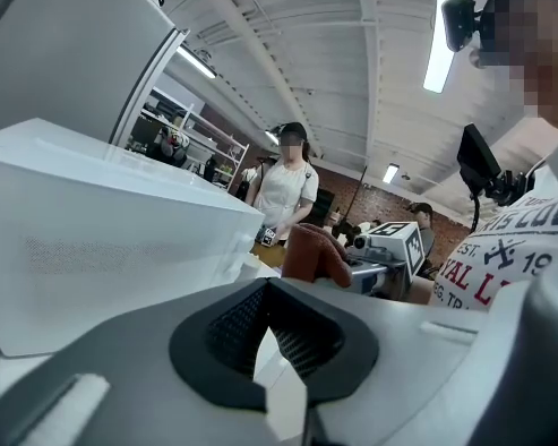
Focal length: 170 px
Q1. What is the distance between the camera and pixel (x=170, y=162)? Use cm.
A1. 164.8 centimetres.

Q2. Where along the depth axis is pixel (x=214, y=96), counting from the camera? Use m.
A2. 3.203 metres.

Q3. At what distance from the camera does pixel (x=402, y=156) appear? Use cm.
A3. 305.4 centimetres.

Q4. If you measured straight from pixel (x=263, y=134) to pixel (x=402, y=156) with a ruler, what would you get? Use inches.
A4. 132.8 inches.

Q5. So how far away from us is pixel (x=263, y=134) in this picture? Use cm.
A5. 409.5 centimetres.

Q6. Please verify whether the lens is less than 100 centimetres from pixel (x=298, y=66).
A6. No.

